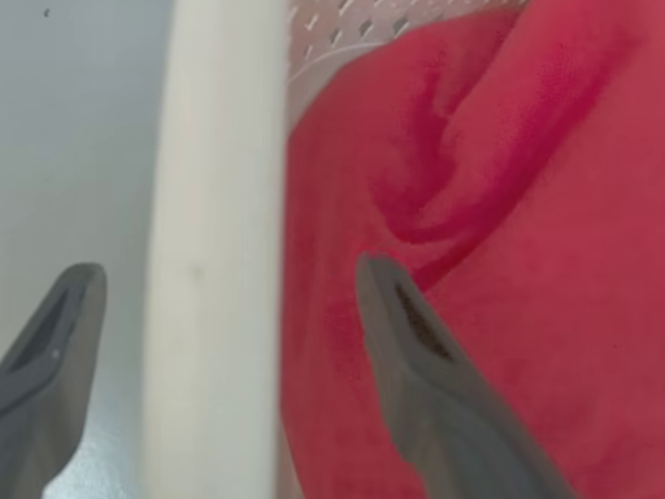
depth from camera for the spot at <327, 74>
(in cm) Format: JSON
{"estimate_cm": 18.0}
I'm wondering how far the spot at <38, 115> is from the spot at <512, 332>. (in cm) Format: JSON
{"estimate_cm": 15.5}
distance camera the spot at <333, 295>
(in cm) Format: JSON
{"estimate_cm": 15.7}
